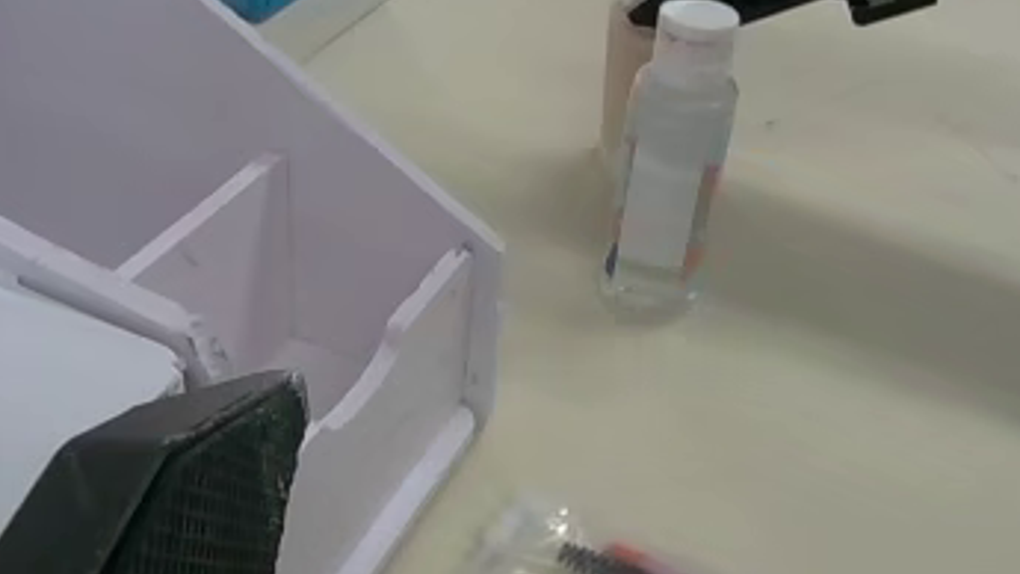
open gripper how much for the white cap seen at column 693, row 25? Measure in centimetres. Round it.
2 cm
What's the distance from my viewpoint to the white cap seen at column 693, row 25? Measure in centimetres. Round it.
32 cm
